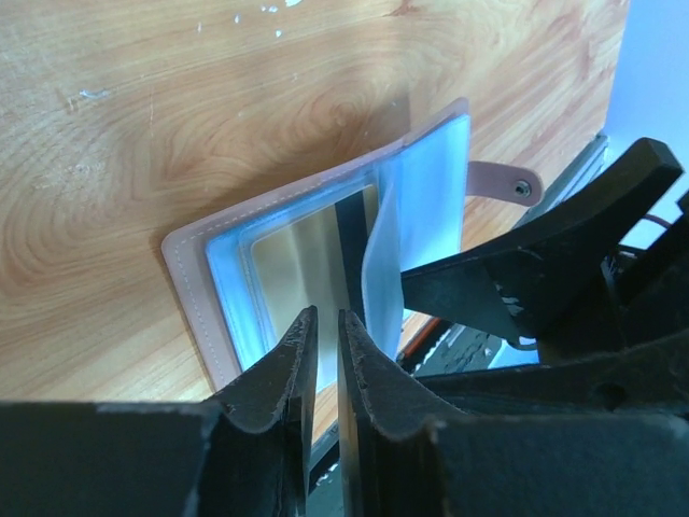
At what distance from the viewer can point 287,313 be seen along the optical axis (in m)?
0.189

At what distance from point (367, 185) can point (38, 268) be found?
11.4cm

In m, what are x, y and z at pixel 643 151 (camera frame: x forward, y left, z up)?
(0.170, -0.107, 0.039)

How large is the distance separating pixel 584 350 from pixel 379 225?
96 millimetres

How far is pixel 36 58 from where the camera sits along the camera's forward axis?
10.3 cm

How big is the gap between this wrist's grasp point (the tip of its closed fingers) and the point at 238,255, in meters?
0.039

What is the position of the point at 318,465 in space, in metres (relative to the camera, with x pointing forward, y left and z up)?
(0.279, 0.016, -0.125)

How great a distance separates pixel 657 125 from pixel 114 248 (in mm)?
740

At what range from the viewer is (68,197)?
11.7 cm

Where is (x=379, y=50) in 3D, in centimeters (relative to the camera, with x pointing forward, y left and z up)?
(20.3, -1.5, 9.1)

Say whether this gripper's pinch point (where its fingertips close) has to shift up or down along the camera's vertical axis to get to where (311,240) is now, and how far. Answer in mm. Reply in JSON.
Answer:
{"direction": "up", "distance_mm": 26}

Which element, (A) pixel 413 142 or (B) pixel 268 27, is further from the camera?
(A) pixel 413 142

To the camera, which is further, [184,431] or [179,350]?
[179,350]

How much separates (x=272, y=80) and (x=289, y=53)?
0.039 ft

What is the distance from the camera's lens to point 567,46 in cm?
41.8

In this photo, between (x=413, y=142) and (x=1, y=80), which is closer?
(x=1, y=80)

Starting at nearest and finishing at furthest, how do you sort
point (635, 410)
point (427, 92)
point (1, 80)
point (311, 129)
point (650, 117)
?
1. point (1, 80)
2. point (635, 410)
3. point (311, 129)
4. point (427, 92)
5. point (650, 117)

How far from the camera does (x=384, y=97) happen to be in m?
0.216

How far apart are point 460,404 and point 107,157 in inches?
5.01

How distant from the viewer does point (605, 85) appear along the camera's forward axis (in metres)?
0.580

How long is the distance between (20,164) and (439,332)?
31.2cm

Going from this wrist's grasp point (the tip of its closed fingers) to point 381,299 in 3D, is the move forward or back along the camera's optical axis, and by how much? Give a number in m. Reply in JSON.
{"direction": "forward", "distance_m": 0.040}

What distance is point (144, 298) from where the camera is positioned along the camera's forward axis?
0.471ft

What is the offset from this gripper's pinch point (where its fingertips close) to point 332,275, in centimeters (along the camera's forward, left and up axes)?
(4.8, 0.0, 1.2)

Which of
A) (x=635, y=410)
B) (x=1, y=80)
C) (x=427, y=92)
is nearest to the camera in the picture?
(x=1, y=80)

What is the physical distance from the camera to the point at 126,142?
4.95 inches

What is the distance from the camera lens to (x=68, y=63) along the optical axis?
0.358 feet
